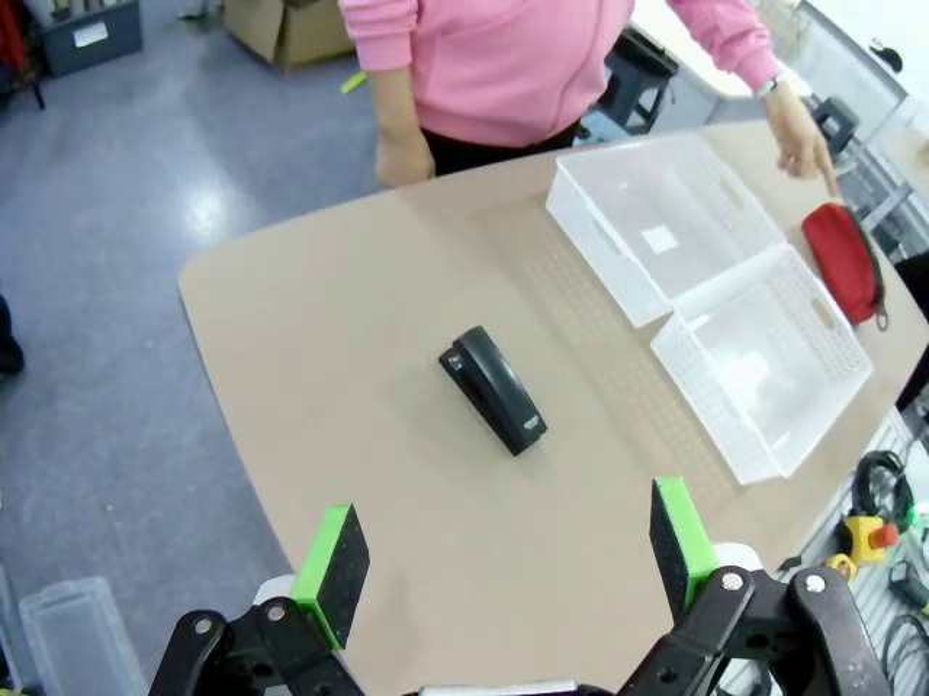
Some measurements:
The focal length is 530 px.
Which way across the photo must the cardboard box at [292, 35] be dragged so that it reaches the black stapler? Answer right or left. right
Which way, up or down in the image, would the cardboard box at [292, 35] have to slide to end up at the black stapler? down
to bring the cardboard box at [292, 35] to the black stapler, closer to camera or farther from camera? closer
